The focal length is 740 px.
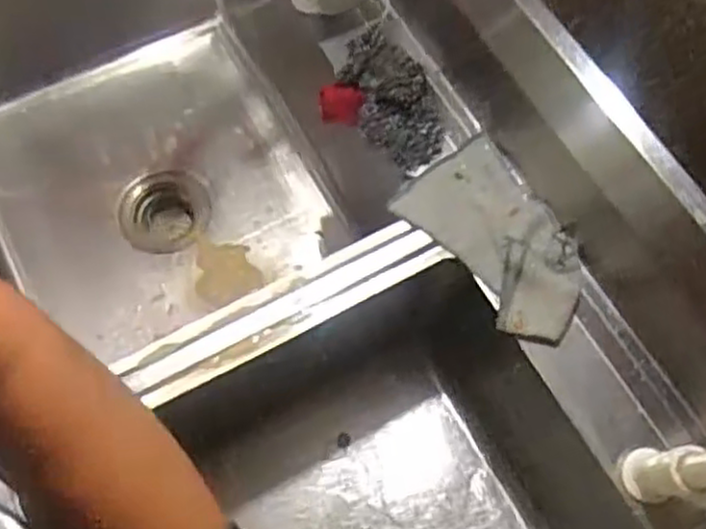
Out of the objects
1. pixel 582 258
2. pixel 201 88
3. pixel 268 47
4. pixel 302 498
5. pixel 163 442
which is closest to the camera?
pixel 163 442

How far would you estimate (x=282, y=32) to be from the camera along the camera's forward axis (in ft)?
3.307

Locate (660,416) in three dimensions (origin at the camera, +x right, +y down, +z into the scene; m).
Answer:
(0.245, 0.122, 0.586)

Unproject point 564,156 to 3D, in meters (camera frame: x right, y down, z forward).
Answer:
(0.184, -0.094, 0.642)

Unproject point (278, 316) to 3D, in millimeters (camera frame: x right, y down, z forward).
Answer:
(-63, 44, 623)

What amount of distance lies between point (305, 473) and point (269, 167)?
37.8 cm

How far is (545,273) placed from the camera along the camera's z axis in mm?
616

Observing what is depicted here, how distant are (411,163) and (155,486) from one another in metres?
0.392

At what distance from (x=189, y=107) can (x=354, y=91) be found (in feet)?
1.114

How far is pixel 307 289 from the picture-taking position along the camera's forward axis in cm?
62.8

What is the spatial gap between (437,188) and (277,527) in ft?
1.301

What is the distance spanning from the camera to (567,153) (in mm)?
641

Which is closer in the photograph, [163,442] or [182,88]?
[163,442]

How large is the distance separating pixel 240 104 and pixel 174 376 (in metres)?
0.443

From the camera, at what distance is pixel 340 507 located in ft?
2.588

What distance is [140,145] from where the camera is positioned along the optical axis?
0.948m

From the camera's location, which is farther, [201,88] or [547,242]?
[201,88]

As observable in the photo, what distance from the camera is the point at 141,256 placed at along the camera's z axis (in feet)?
2.916

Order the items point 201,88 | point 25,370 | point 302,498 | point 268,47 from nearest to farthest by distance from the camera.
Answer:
1. point 25,370
2. point 302,498
3. point 201,88
4. point 268,47

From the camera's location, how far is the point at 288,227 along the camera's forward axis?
909 mm

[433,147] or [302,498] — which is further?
[302,498]

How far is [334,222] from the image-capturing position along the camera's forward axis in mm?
917

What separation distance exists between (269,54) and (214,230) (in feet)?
0.975
